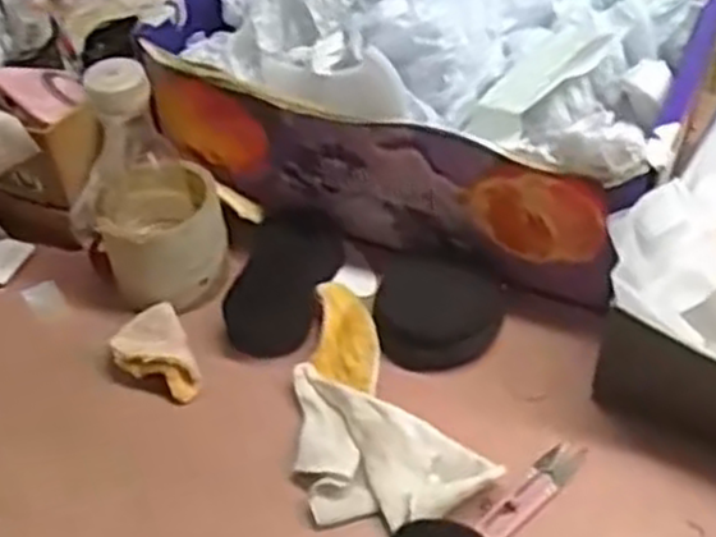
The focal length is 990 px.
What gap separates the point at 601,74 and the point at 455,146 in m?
0.139

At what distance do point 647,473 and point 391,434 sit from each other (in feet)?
0.556

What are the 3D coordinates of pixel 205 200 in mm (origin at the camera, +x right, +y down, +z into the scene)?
(-111, -50, 731)

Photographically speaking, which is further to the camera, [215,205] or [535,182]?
[215,205]

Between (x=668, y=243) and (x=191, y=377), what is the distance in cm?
33.4

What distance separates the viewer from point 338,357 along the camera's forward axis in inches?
27.50

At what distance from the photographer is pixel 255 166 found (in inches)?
30.49

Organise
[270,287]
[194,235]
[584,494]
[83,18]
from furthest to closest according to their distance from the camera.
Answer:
[83,18] → [270,287] → [194,235] → [584,494]

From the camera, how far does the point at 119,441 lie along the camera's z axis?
68.0cm

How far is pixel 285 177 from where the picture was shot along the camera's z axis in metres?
0.773

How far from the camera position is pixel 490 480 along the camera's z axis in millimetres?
617

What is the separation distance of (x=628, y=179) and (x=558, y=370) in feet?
0.478

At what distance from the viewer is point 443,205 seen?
0.716m

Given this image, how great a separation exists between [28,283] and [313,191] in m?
0.233

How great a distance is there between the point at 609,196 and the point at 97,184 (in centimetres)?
38.5

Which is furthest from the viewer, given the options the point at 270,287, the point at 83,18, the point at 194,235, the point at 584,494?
the point at 83,18

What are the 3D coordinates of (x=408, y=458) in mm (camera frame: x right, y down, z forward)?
(33, 123, 637)

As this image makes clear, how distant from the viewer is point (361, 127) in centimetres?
69.6

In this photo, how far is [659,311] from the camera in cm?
60.3

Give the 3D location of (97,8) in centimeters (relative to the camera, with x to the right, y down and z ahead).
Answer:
(-23.5, -23.6, 91.8)

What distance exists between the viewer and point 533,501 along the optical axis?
0.627 meters

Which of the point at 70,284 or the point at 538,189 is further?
the point at 70,284

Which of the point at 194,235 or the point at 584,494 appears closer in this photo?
the point at 584,494
